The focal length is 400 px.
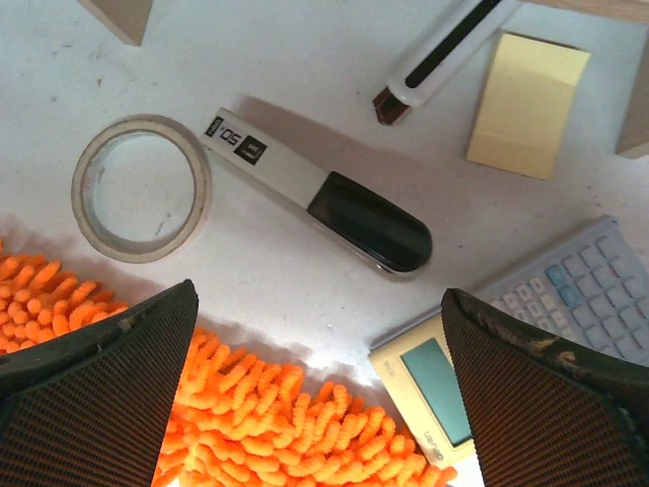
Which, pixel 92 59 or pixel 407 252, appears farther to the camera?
pixel 92 59

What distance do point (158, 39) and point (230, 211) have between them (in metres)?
0.13

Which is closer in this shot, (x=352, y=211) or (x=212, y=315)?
(x=352, y=211)

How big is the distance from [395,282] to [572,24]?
191 mm

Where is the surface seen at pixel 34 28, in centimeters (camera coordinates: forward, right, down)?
(27.7, -20.0, -15.2)

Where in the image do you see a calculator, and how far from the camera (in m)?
(548, 289), 0.226 m

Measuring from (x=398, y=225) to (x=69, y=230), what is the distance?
22.2 centimetres

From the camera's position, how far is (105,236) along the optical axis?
26.7 cm

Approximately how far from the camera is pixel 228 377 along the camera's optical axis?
227 mm

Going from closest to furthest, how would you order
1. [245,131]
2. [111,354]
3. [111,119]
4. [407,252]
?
[111,354]
[407,252]
[245,131]
[111,119]

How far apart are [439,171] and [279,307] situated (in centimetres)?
13.2

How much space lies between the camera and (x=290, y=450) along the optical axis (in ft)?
0.72

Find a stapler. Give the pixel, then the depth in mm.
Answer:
(319, 192), 204 mm

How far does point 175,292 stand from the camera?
13.0 cm

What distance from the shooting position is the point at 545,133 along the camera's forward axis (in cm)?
23.9

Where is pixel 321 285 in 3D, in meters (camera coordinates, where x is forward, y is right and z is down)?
(0.254, -0.001, 0.024)

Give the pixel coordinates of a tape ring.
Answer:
[142, 188]

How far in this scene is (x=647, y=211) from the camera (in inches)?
9.33

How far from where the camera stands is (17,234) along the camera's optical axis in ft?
0.90

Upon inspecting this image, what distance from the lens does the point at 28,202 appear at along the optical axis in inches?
10.78
